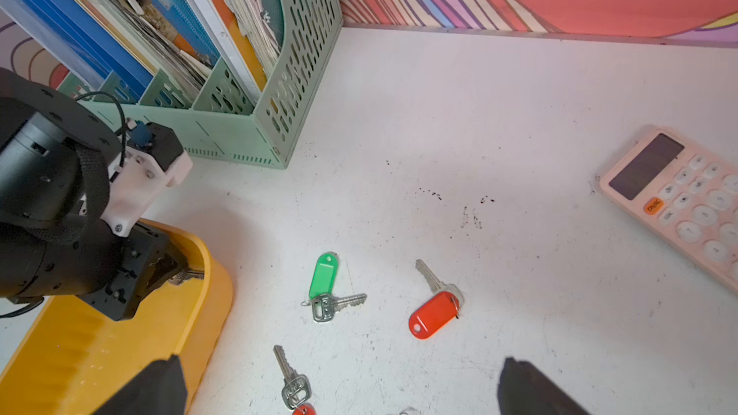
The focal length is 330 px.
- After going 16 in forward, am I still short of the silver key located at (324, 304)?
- No
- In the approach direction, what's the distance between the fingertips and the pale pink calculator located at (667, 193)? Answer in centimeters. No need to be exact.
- Approx. 19 cm
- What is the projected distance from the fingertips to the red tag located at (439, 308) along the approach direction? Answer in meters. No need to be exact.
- Approx. 0.16 m
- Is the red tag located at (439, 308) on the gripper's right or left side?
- Right
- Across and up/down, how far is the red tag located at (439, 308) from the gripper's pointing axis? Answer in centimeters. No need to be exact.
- Right 8 cm and down 13 cm
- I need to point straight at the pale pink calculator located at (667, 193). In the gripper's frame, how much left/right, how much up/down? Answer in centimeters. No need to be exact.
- Right 27 cm and down 4 cm
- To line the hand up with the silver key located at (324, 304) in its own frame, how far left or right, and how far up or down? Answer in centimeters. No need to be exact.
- Left 2 cm and down 15 cm
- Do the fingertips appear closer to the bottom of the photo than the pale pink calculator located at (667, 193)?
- Yes
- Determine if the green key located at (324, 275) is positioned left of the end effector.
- Yes
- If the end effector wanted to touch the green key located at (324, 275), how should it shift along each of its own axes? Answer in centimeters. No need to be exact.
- Left 2 cm, down 13 cm and forward 20 cm
